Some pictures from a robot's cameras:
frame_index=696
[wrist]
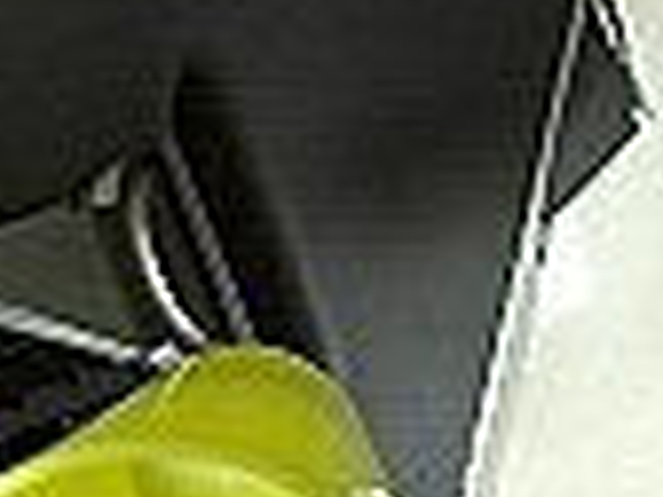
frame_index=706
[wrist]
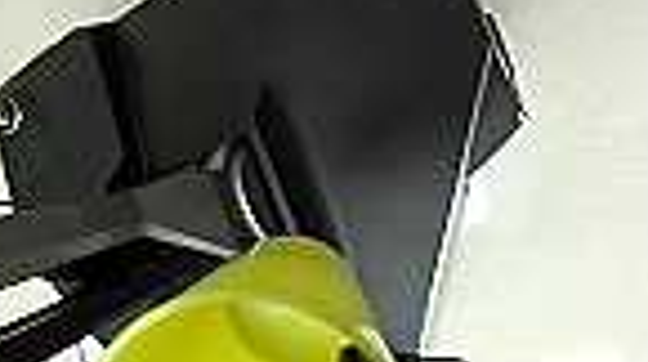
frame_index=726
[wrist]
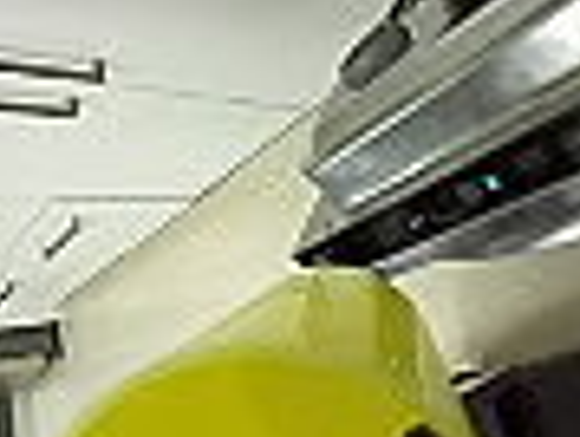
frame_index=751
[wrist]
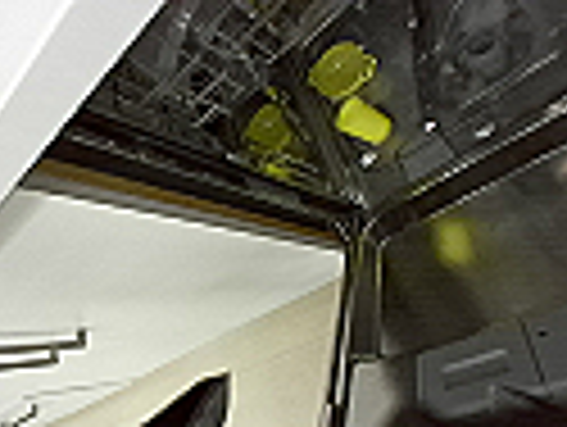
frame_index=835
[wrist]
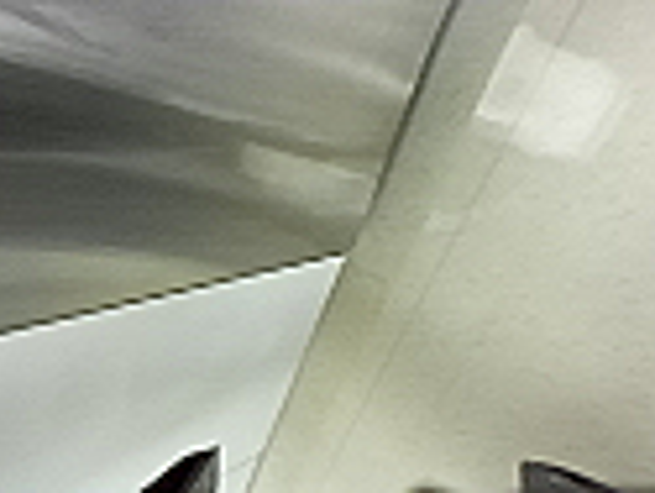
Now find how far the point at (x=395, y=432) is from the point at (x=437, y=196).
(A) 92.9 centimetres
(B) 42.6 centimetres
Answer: (B)
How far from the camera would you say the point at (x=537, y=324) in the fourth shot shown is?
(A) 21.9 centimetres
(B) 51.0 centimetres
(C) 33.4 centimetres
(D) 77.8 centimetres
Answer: (C)
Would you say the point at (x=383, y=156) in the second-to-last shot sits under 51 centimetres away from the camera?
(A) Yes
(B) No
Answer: (B)
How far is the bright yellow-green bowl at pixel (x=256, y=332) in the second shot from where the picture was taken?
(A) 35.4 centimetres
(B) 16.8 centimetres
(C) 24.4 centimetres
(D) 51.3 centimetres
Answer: (B)
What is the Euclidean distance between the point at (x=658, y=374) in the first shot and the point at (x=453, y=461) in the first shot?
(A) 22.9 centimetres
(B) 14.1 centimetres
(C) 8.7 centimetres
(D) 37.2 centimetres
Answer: (D)
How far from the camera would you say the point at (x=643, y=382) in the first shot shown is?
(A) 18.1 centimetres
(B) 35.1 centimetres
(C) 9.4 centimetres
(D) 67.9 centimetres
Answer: (D)
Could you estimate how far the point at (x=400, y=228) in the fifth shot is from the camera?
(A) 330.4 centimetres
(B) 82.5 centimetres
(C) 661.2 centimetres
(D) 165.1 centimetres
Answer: (B)
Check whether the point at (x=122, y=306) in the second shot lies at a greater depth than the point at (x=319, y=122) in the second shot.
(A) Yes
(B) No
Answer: (B)
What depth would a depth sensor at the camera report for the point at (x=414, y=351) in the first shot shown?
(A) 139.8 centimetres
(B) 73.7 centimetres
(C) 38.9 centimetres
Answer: (C)
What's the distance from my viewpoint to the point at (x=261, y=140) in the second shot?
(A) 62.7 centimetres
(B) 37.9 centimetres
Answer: (B)
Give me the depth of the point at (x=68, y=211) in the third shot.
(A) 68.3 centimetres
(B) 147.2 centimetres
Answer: (B)
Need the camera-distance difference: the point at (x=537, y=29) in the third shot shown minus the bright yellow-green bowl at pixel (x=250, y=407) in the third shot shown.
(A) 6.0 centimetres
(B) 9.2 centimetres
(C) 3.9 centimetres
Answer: (B)
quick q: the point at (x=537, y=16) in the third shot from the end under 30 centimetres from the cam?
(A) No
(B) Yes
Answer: (B)
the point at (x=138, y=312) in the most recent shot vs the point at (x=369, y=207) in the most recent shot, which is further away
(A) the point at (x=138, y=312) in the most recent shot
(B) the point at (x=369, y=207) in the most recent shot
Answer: (B)
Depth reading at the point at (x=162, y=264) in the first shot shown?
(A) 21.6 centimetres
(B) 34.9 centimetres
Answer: (B)
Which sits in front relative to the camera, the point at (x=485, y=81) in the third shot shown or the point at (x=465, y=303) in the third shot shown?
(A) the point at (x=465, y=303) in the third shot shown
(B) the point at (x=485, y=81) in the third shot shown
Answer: (B)
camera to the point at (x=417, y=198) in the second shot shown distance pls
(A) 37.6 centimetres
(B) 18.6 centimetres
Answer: (A)
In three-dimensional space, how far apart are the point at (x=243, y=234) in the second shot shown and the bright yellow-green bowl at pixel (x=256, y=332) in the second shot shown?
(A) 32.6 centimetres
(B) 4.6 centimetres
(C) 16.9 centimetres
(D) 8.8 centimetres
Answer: (C)
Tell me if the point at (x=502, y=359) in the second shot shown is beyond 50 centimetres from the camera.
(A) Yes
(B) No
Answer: (A)
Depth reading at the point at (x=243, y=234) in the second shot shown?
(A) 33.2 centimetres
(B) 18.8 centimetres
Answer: (A)
